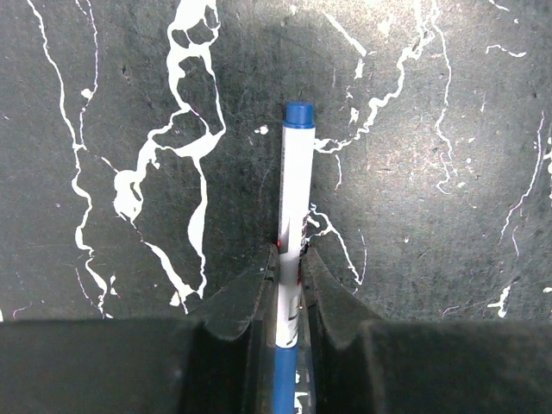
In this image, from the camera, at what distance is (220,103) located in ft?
0.421

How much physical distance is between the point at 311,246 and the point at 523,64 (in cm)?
9.6

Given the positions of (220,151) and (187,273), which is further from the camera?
(187,273)

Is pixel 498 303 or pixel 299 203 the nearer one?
pixel 299 203

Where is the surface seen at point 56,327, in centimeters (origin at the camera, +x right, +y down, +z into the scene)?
(-2.0, 1.1, 3.4)

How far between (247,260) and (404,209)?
0.213 feet

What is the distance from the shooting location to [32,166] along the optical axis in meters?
0.141

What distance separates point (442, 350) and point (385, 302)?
134mm

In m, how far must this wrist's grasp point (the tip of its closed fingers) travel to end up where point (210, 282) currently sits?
0.036

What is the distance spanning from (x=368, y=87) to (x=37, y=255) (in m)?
0.146

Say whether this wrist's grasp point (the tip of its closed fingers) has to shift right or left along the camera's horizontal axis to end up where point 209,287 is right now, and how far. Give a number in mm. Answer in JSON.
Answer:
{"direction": "left", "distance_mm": 33}

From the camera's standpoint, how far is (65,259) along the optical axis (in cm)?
15.6

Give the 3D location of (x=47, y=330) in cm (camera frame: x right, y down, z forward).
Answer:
(-2.0, 1.1, 3.4)

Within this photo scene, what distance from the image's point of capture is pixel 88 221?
0.149 meters

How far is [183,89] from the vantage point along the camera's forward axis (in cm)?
12.7

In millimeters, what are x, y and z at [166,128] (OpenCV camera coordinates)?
(-38, -27, 133)

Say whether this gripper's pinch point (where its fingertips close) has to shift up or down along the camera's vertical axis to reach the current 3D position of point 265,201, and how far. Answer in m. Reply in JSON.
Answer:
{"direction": "up", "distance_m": 0.021}

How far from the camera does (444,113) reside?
125 millimetres

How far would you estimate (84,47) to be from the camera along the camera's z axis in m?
0.124

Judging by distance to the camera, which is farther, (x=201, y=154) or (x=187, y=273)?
(x=187, y=273)

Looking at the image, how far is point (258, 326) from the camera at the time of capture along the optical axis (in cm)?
7.3

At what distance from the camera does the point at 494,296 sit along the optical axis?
0.503 ft

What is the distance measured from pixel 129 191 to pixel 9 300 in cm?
8.0

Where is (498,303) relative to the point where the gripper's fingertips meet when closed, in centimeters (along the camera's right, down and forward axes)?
(9.1, 2.2, 0.5)

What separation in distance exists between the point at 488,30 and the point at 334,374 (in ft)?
0.389
